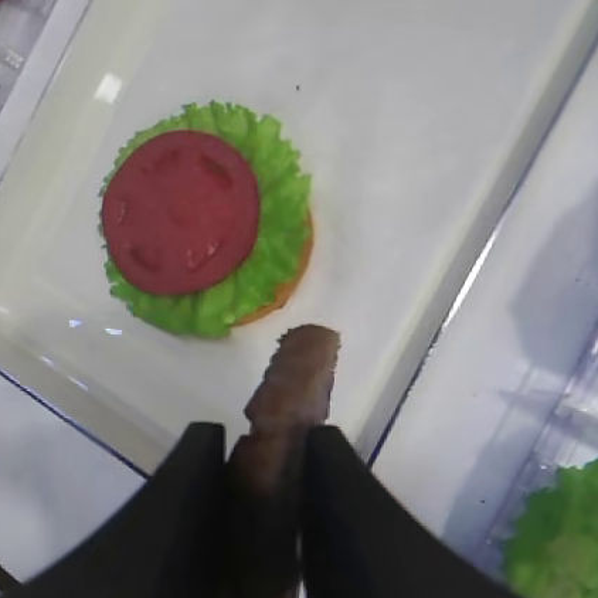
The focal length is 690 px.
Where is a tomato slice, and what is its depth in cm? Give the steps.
Location: (182, 199)
Endpoints: (181, 131), (181, 294)
Size in the image = 294 - 131 = 163 px
Real size: about 7.9 cm
Depth = focal length * real size / size in the image = 690 * 7.9 / 163 = 33.4 cm
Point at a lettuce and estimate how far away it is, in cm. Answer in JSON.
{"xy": [207, 312], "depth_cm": 33.0}
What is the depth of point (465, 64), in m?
0.323
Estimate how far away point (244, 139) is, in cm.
33.3
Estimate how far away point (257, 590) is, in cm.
10.4
